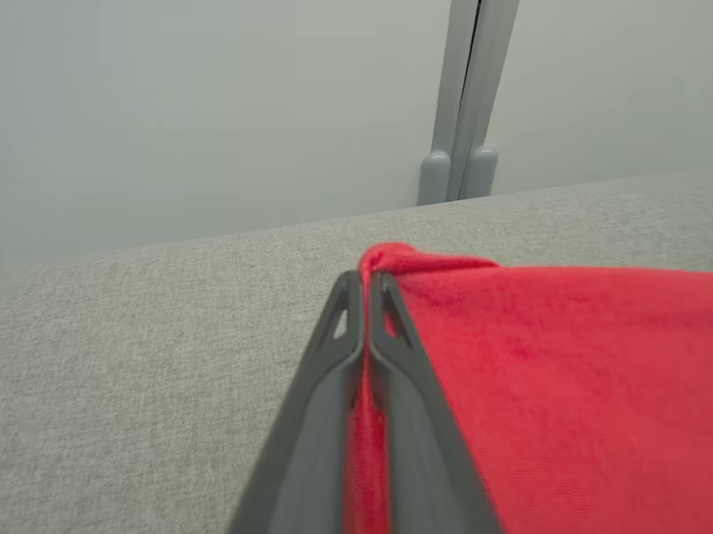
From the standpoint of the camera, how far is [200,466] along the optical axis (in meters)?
0.14

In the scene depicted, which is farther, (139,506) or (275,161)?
(275,161)

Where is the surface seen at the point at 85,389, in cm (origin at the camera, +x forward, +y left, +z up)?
(16.6, 10.9, -5.0)

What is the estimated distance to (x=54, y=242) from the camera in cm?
52.1

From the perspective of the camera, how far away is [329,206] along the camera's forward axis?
1.877 feet

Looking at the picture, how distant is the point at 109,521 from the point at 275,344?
0.08 m

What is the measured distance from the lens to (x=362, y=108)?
0.49 m

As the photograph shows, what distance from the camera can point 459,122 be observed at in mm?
529

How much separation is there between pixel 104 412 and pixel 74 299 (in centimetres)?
7.6

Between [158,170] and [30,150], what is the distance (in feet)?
0.42

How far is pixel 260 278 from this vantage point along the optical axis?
0.21 metres

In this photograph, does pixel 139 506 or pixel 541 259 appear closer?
pixel 139 506

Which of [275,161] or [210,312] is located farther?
[275,161]

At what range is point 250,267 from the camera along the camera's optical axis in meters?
0.22

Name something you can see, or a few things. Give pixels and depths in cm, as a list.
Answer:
- grey post (473, 77): 49.0 cm
- pale wall (57, 94): 40.7 cm

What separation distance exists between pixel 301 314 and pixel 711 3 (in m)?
0.62

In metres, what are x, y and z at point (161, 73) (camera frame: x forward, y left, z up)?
(0.415, 0.195, 0.195)

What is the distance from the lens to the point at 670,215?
0.26 m
